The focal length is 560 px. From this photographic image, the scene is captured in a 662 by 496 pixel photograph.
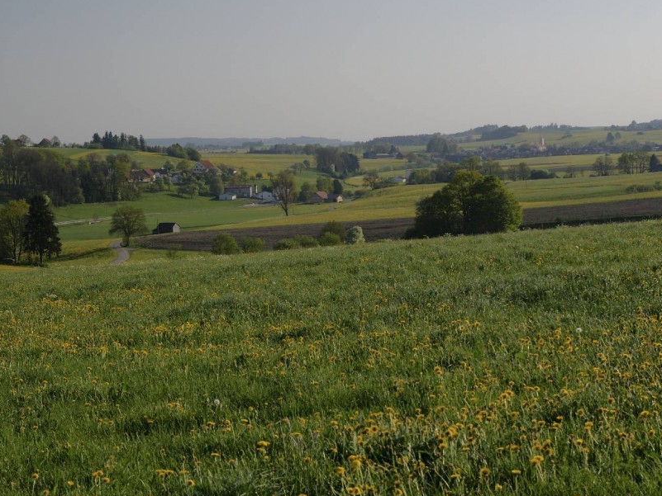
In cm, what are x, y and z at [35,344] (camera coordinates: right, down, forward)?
(-563, 185, 1072)

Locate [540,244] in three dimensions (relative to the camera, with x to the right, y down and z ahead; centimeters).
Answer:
(632, -10, 1707)

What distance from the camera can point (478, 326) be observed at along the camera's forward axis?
28.1 feet

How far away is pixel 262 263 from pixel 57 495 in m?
15.2

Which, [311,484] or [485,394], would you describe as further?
[485,394]

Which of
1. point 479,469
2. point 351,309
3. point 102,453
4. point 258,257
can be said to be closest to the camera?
point 479,469

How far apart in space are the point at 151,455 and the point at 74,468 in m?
0.69

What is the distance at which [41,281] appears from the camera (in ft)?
68.0

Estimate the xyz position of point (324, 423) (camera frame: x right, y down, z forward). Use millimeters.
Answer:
(-66, 1732, 5572)

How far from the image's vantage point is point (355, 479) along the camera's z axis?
13.9ft

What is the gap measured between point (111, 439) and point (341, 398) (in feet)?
8.17

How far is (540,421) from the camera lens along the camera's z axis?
4865mm

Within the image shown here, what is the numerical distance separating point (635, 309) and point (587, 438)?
4.92m

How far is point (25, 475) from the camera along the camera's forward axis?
17.2 feet

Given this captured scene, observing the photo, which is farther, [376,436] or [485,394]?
[485,394]

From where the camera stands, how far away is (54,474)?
16.8 ft

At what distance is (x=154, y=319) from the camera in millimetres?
12086

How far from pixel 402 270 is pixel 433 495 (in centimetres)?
1104

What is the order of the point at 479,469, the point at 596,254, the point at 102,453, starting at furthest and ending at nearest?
the point at 596,254, the point at 102,453, the point at 479,469

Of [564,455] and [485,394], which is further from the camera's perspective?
[485,394]

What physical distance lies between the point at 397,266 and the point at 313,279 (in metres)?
2.34

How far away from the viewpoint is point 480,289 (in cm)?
1141

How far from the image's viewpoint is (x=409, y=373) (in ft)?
23.1
